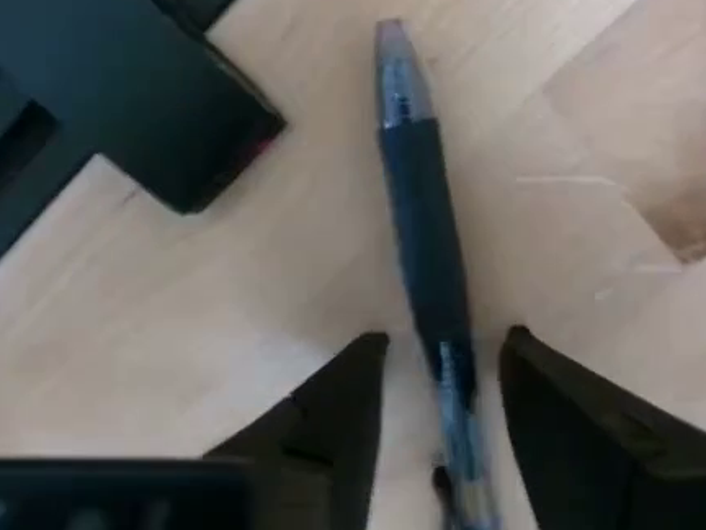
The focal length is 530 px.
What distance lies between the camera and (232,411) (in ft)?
0.388

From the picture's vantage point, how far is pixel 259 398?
4.59 inches

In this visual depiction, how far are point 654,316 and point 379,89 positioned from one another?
0.234 feet

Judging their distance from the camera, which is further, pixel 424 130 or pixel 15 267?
pixel 15 267

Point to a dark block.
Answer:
[165, 118]

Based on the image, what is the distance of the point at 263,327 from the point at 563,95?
0.073m

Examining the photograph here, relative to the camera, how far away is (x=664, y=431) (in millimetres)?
61

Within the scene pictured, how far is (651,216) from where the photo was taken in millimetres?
97

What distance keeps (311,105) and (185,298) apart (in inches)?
1.83

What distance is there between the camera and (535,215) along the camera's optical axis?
3.89 inches

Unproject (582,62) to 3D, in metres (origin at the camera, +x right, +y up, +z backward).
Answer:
(0.040, 0.036, -0.090)

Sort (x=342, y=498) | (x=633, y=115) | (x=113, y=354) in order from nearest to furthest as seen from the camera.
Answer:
(x=342, y=498) → (x=633, y=115) → (x=113, y=354)

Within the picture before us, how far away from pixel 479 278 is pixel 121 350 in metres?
0.076

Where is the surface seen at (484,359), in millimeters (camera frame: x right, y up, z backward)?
(27, -19, -107)

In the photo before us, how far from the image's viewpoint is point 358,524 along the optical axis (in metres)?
0.078

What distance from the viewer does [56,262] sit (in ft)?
0.354

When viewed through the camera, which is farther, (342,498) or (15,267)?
(15,267)

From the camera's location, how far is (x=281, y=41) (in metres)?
0.092
